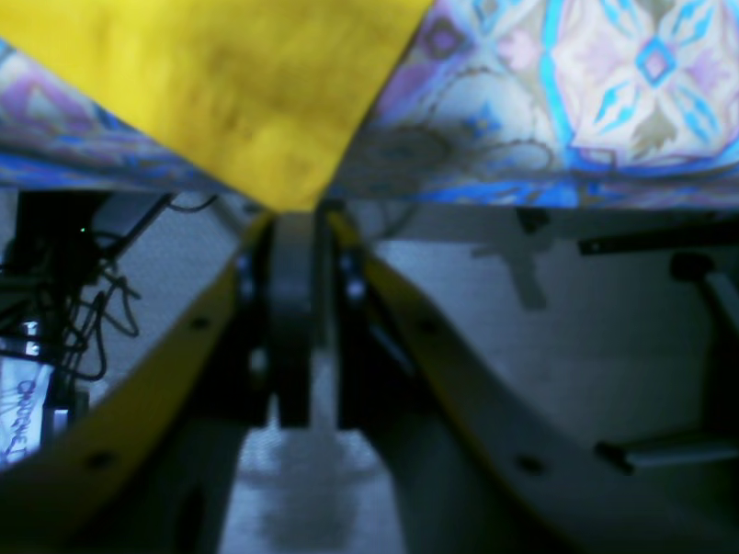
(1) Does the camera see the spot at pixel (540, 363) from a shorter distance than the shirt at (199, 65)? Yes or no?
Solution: no
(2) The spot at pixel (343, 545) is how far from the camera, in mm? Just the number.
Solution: 874
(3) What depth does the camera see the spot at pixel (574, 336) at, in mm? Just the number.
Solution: 1045
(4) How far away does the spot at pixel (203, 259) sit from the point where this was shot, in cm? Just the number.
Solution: 82.0
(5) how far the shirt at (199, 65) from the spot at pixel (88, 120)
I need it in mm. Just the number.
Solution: 35
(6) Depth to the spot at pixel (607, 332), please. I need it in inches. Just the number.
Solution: 42.2
